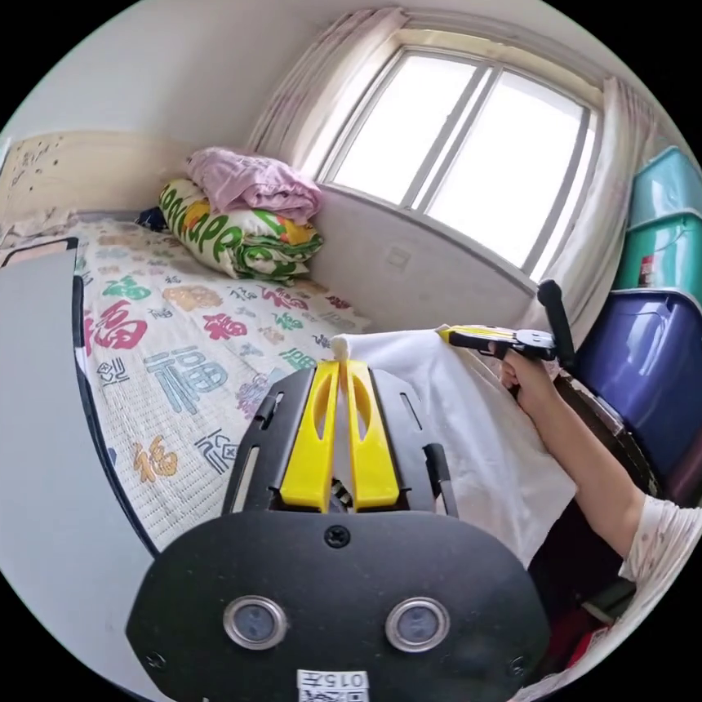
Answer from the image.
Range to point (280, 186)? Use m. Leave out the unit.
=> 1.21
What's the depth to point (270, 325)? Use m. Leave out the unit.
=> 1.01
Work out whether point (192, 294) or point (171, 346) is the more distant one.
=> point (192, 294)
